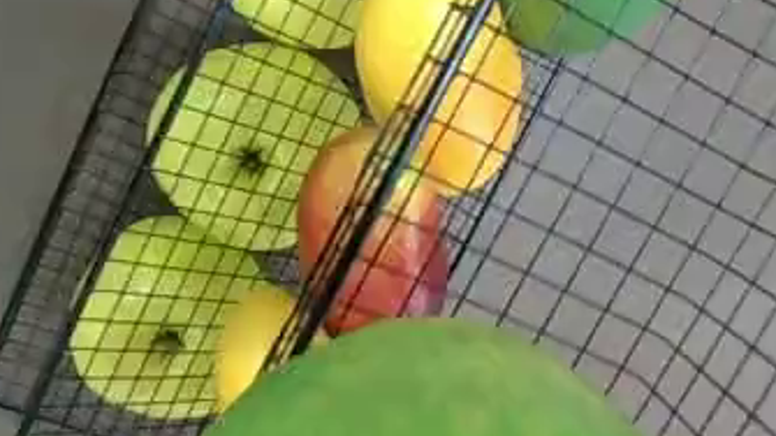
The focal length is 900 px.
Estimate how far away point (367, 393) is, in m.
0.115
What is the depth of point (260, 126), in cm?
44.5
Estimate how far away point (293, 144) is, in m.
0.453
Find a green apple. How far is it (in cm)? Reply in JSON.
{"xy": [260, 110], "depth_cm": 44.4}
